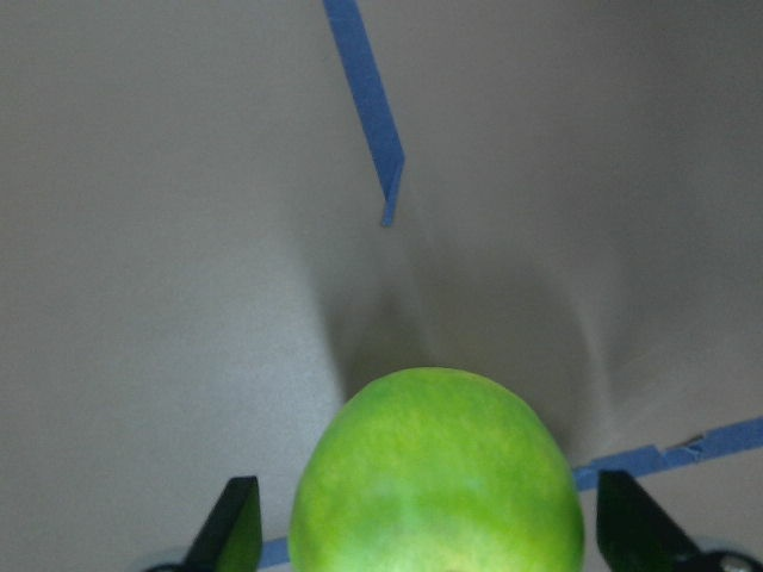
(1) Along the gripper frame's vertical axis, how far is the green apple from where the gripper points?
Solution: Target offset 1.9 cm up.
